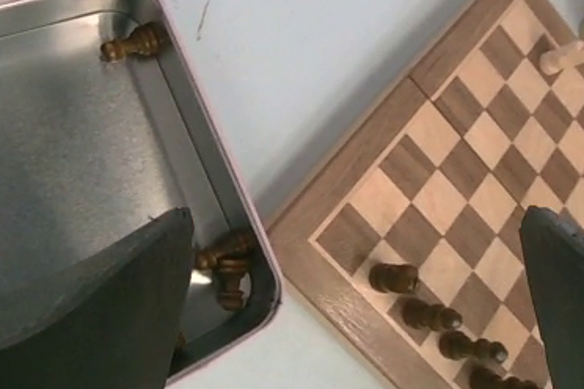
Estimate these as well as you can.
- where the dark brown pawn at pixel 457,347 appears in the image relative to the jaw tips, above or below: Below
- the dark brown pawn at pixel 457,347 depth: 35 centimeters
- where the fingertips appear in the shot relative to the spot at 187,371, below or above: Above
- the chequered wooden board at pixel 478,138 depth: 40 centimeters
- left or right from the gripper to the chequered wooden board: Right
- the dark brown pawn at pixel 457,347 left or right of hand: Right
